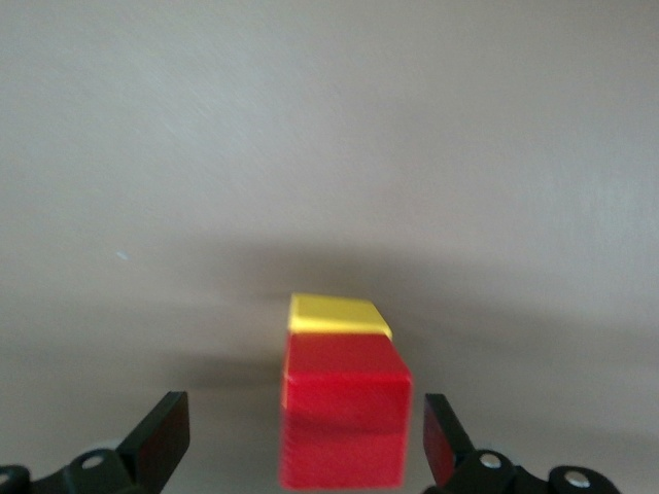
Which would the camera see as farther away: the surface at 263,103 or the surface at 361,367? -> The farther one is the surface at 263,103.
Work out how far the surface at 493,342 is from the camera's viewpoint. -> That's 26 centimetres.
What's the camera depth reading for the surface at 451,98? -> The surface at 451,98 sits about 23 centimetres away.
